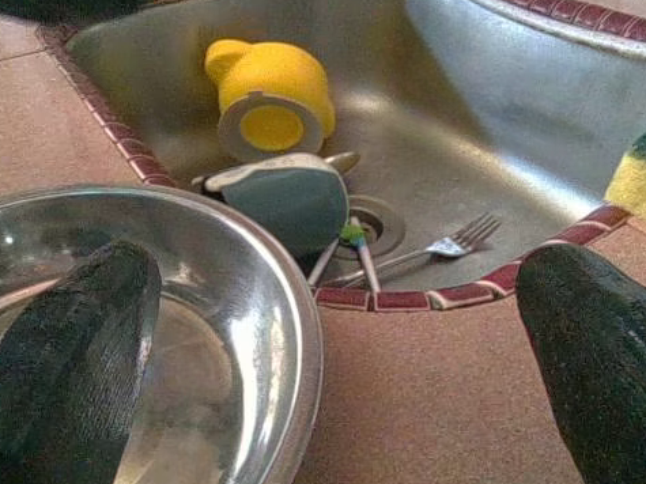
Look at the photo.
Seen from the camera, the yellow cup at [267, 101] lies further off than the spot at [197, 260] by about 29 centimeters.
The distance from the camera to the spot at [537, 231] is 42 centimeters.
The vector from the spot at [343, 257] to the yellow cup at [267, 101] has a length of 15 centimeters.
Going straight from the spot at [197, 260] to the spot at [588, 223] covers 15 centimeters.
The front-to-back separation from the spot at [588, 223] back to the spot at [442, 151] is 30 centimeters.
Between the spot at [127, 222] and the spot at [343, 257], the one that lies farther from the camera is the spot at [343, 257].
The camera is separated from the spot at [454, 233] by 44 centimeters.
The distance of the spot at [127, 222] from the spot at [442, 151] is about 38 centimeters.
